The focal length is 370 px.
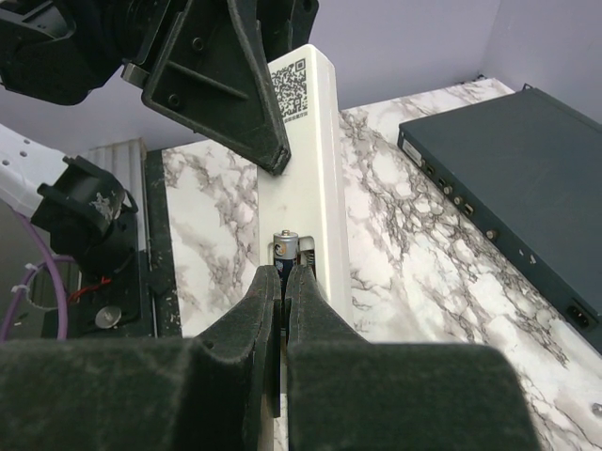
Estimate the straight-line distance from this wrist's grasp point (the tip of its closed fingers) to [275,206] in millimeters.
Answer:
31

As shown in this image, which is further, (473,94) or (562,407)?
(473,94)

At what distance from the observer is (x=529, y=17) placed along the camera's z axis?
26.54 inches

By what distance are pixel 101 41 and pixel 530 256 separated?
469mm

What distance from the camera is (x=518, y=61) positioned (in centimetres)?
72.1

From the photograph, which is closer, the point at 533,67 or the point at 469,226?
the point at 469,226

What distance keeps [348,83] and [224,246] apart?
0.442 metres

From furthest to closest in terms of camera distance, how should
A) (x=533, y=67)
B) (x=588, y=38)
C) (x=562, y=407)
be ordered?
(x=533, y=67), (x=588, y=38), (x=562, y=407)

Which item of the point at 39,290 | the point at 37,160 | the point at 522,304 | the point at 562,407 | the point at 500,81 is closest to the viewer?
the point at 562,407

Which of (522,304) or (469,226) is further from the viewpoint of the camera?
(469,226)

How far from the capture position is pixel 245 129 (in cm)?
16.5

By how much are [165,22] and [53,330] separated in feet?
1.314

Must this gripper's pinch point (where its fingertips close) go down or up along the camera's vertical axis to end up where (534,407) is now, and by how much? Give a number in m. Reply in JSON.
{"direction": "down", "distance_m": 0.154}

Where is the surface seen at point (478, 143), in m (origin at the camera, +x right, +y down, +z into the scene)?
(0.268, -0.129, 0.562)

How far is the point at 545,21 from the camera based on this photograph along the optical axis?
64.8 centimetres

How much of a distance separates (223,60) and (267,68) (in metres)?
0.023

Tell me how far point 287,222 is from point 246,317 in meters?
0.067

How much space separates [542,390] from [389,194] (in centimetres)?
30.7

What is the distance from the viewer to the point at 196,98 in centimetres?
18.3

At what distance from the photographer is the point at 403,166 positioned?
0.601m

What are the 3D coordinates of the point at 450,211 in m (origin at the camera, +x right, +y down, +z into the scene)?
(0.210, -0.022, 0.529)

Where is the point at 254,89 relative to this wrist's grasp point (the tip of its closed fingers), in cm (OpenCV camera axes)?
(-1.6, -8.1, 1.6)

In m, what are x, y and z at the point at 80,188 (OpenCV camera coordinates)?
(-0.238, -0.042, 0.391)

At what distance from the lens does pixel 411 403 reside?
0.101 feet

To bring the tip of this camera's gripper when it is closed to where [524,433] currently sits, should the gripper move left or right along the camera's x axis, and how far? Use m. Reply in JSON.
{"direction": "right", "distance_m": 0.024}

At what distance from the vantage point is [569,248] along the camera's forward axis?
422 millimetres

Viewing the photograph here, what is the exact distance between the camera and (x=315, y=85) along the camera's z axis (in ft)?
0.513
